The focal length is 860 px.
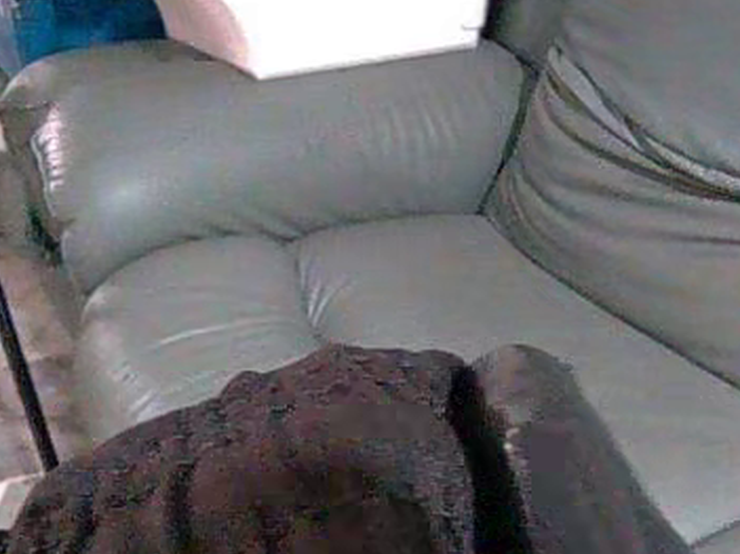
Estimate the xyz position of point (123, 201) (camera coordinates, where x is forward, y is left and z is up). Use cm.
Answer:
(84.8, 24.6, 7.5)

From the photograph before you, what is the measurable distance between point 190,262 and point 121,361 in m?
0.130

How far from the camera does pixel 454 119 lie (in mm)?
990

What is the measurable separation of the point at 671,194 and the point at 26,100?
71.1 cm

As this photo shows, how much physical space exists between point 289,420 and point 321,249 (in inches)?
33.19

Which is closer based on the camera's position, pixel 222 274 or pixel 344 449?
pixel 344 449

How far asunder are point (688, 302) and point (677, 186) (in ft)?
0.362

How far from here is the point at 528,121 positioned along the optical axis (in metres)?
0.969

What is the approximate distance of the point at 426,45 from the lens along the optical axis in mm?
1031

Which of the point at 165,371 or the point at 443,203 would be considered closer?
the point at 165,371

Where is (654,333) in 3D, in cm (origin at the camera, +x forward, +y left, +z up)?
(81.5, -27.4, -5.5)

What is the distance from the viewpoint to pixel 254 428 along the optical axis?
0.077 meters

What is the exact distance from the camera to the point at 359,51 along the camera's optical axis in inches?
38.96

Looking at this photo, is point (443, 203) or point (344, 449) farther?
point (443, 203)

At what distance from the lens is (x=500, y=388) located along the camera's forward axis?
78 mm

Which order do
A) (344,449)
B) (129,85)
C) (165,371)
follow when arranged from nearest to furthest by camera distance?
(344,449), (165,371), (129,85)

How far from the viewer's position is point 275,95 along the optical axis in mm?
934

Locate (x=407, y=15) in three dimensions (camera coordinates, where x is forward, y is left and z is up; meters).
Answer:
(0.998, -0.044, 0.301)

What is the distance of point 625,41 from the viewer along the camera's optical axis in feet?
2.805

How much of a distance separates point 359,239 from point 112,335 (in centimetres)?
28.8

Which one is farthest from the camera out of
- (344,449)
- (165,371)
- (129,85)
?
(129,85)

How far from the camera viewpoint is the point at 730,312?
30.24 inches

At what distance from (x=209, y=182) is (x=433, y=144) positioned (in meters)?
0.264
